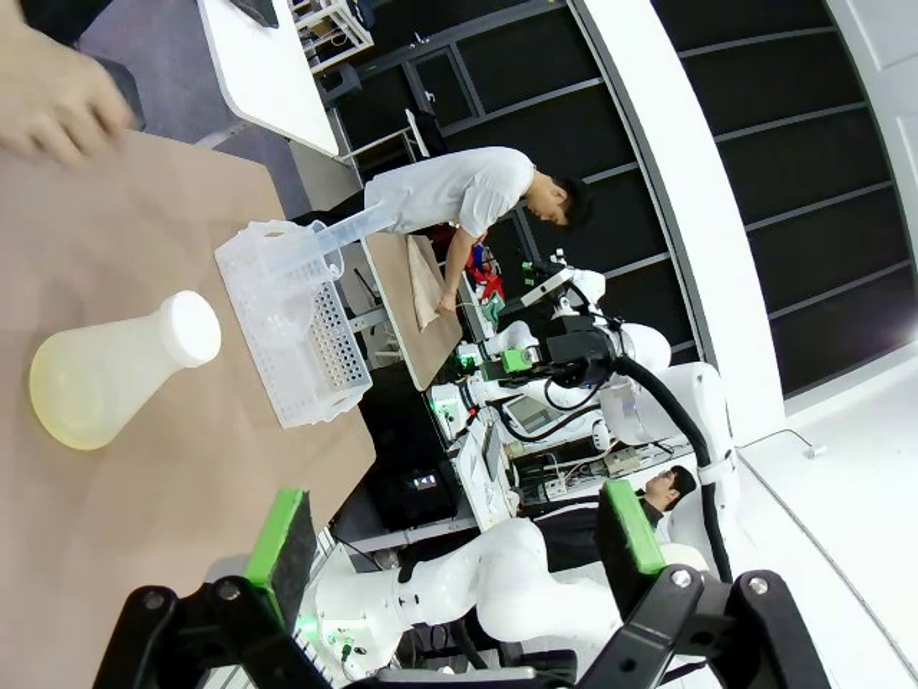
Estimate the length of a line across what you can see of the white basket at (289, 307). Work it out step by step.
True size: about 30.3 cm
Edges: (265, 223), (335, 416)
Size in the image = sqrt((335 - 265)^2 + (416 - 223)^2) = 205 px
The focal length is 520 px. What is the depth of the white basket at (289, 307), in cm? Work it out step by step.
Distance from the camera = focal length * true size / size in the image = 520 * 30.3 / 205 = 76.9 cm
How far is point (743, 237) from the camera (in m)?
3.850
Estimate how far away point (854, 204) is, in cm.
366.2
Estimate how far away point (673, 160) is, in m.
3.846
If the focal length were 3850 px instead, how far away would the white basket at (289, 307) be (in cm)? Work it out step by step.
Distance from the camera = focal length * true size / size in the image = 3850 * 30.3 / 205 = 569.0 cm
